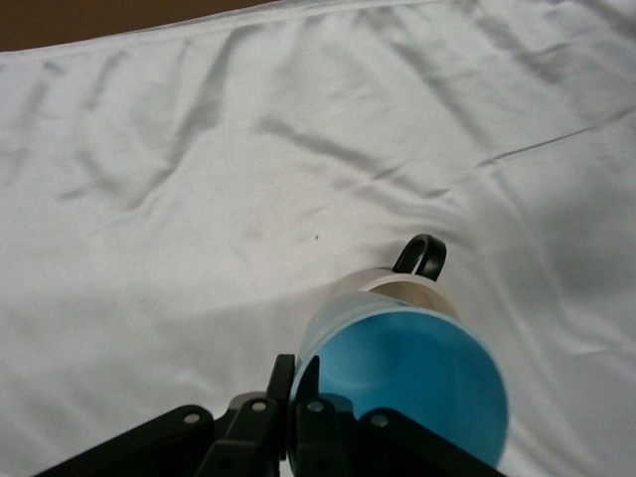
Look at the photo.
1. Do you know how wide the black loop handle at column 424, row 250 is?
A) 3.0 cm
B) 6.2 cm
A) 3.0 cm
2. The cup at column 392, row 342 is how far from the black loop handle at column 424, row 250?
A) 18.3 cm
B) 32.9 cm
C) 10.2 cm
C) 10.2 cm
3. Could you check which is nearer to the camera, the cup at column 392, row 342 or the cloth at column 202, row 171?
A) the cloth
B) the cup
B) the cup
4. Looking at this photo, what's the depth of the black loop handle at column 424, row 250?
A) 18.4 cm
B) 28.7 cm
B) 28.7 cm
